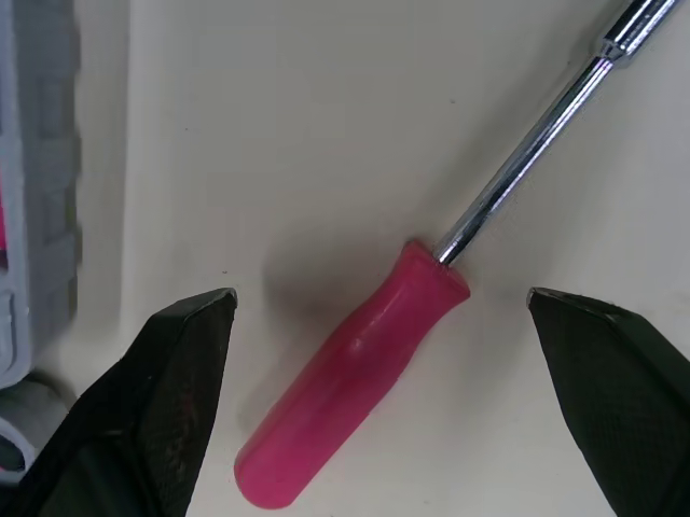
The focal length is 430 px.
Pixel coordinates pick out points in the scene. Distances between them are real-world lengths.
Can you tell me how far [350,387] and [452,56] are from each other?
0.258ft

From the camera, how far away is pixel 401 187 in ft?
0.329

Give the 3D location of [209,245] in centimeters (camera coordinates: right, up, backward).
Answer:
(-3.5, 0.4, -11.0)

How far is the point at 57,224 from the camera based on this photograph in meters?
0.100

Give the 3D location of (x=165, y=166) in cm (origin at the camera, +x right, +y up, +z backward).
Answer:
(-4.4, 2.3, -10.3)

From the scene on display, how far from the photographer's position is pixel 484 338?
0.112m

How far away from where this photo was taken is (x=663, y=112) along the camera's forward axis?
0.089 metres

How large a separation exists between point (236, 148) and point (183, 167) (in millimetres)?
14

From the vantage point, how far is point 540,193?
97 millimetres

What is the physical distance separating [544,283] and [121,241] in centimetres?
11.0

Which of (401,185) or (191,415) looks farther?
(401,185)

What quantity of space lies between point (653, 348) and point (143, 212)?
112 millimetres

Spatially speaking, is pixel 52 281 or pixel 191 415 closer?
pixel 191 415

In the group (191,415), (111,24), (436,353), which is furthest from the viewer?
(436,353)

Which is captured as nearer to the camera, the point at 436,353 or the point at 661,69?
the point at 661,69

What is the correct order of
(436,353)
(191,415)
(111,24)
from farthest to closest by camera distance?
(436,353), (111,24), (191,415)

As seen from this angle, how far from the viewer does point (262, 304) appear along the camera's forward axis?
0.115 m

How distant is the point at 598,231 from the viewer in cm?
10.0

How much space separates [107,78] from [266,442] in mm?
98

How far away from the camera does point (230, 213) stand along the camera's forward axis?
4.20 inches

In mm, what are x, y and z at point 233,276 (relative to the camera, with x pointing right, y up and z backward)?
(-30, -4, -113)

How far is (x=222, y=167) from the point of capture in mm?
103

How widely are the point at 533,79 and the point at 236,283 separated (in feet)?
0.281
